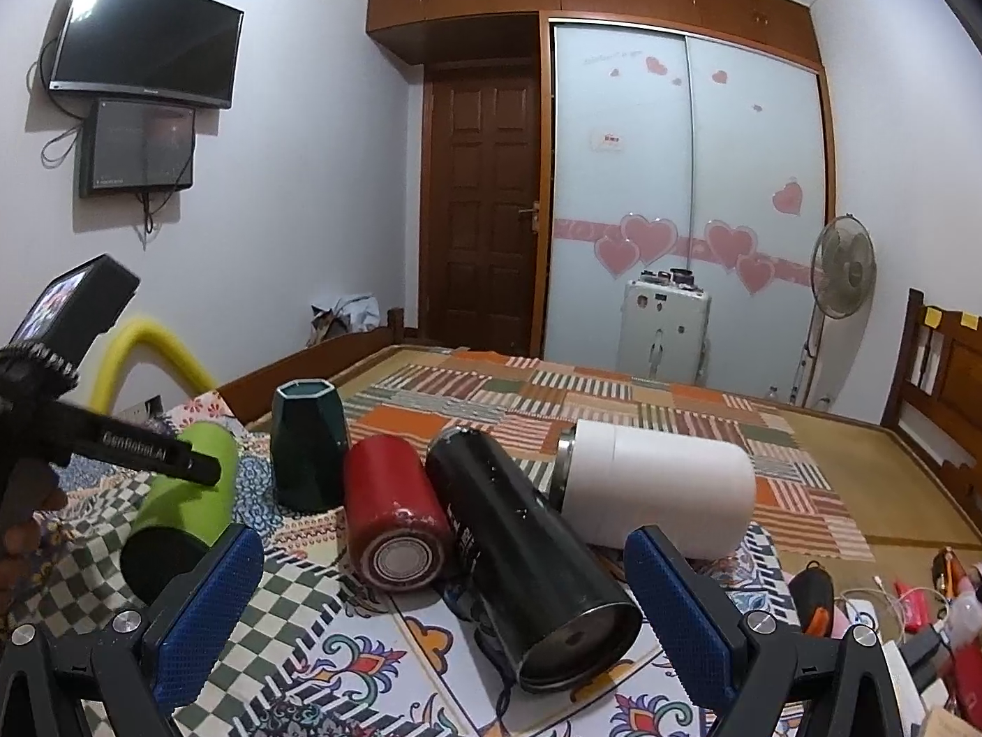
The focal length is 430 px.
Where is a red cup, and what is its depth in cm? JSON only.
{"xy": [394, 513], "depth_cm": 21.7}
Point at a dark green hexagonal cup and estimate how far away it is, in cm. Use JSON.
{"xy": [307, 443], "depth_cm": 29.9}
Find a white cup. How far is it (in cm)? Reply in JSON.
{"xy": [656, 492], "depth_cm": 22.8}
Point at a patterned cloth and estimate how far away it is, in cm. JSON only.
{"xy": [349, 653], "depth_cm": 19.1}
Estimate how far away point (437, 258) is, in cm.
277.2
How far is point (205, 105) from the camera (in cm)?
99.6
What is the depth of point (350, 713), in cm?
15.6
